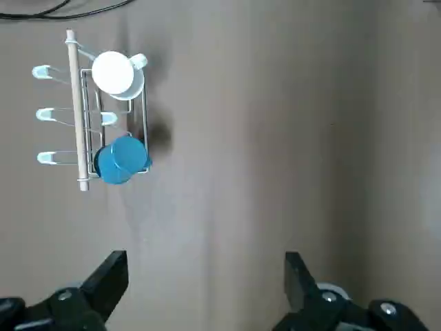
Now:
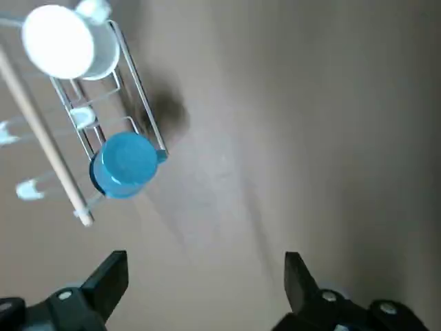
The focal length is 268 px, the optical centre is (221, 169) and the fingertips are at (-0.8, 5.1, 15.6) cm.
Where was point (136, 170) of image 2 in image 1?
[130, 164]
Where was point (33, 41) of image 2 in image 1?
[98, 67]
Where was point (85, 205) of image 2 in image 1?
[87, 176]
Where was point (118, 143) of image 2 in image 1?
[126, 141]
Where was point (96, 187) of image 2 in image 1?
[95, 169]
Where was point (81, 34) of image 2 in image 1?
[128, 72]
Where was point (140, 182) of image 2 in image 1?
[131, 173]
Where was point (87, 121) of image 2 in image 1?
[110, 121]
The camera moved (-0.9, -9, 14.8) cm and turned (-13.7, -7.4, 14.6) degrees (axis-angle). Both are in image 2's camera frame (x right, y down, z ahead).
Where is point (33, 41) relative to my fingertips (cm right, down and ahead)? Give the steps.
Match in image 1: (98, 67)
Lens distortion: small
Without the rotation = (98, 67) rotated by (13.7, 7.4, -14.6) degrees = (96, 28)
Disparity in x = 96 - 33 = 63 px
Pixels from centre = 96 - 221 = -125 px
Depth = (focal length × move right - pixels from centre × move ahead) / disparity = (268 × (-0.9) - (-125) × 14.8) / 63 = (-241.2 - (-1850)) / 63 = 1608.8 / 63 = 25.5 cm
Right of the camera ≈ -18.1 cm
Down from the camera ≈ -12.4 cm
Offset = (right, down, depth) - fingertips = (-18.1, -12.4, 25.5) - (-0.8, 5.1, 15.6) = (-17.3, -17.5, 9.9) cm
Would closing now pinch that exact spot? no
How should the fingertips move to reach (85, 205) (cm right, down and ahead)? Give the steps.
Match in image 1: (87, 176)
Lens distortion: small
Without the rotation = (87, 176) rotated by (13.7, 7.4, -14.6) degrees = (125, 141)
Disparity in y = 141 - 205 = -64 px
Pixels from centre = 141 - 169 = -28 px
Depth = (focal length × move down - pixels from centre × move ahead) / disparity = (268 × (-9) - (-28) × 14.8) / (-64) = (-2412 - (-414.4)) / (-64) = -1997.6 / (-64) = 31.2 cm
Right of the camera = (x - centre x) × depth / focal length = (85 - 221) × 31.2 / 268 = -15.8 cm
Down from the camera = (y - centre y) × depth / focal length = (205 - 169) × 31.2 / 268 = 4.2 cm
Offset = (right, down, depth) - fingertips = (-15.8, 4.2, 31.2) - (-0.8, 5.1, 15.6) = (-15.0, -0.9, 15.6) cm
Would closing now pinch that exact spot? no
